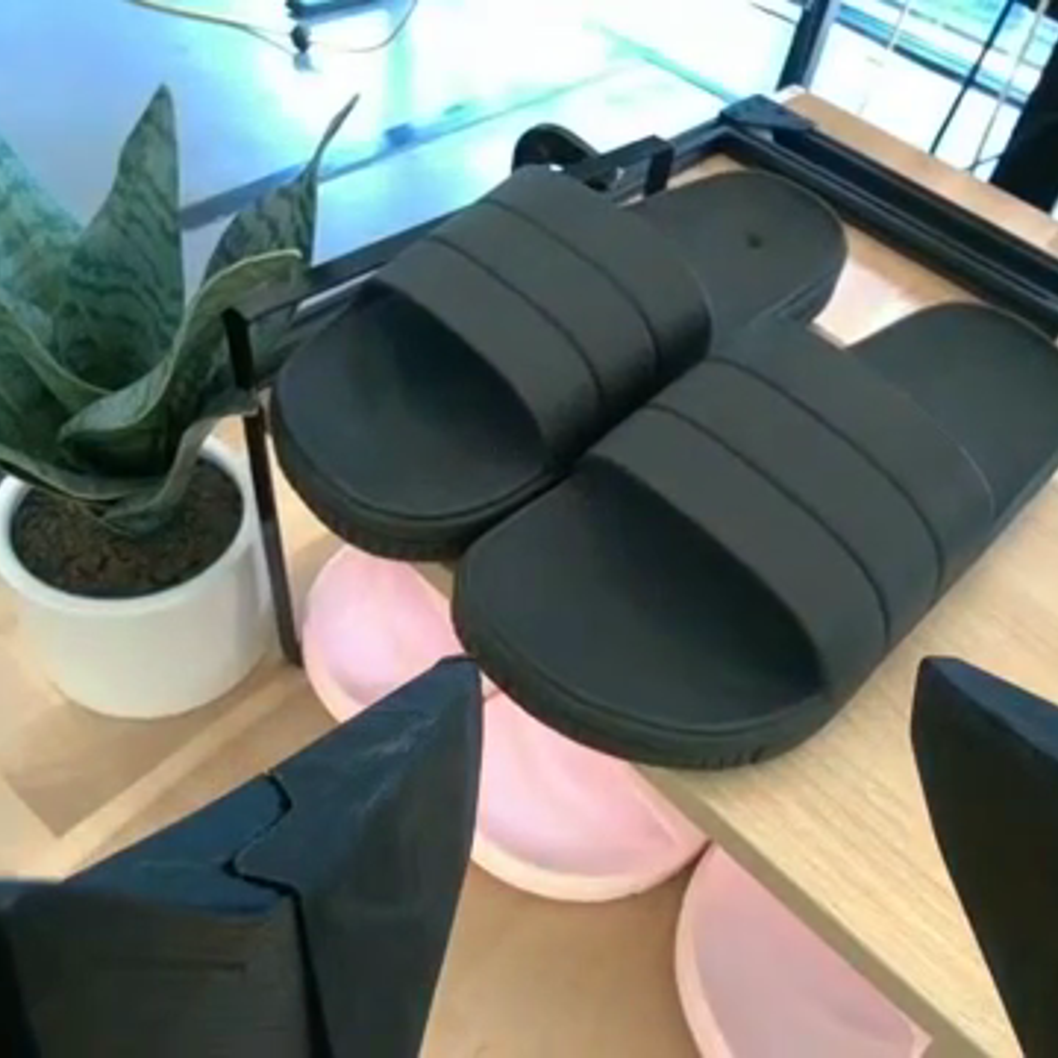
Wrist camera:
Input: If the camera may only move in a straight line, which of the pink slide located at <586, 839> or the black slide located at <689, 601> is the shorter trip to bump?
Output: the black slide
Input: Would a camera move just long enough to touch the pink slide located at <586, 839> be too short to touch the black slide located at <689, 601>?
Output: no
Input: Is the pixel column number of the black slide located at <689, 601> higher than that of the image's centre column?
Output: yes
